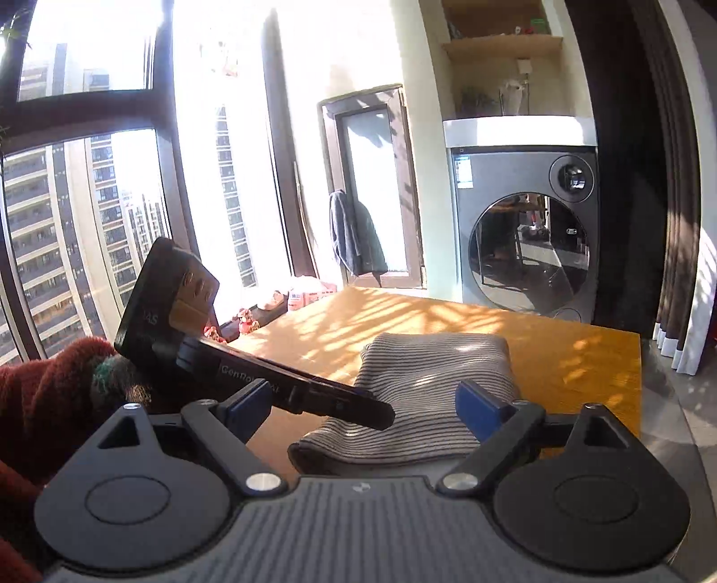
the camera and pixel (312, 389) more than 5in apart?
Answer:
Yep.
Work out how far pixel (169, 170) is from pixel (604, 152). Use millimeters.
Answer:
1637mm.
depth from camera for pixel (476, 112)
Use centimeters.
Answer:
124cm.
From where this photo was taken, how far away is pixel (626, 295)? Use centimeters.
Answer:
109cm.
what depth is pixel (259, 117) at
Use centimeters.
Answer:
136cm.
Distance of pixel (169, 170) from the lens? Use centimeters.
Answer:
101cm.
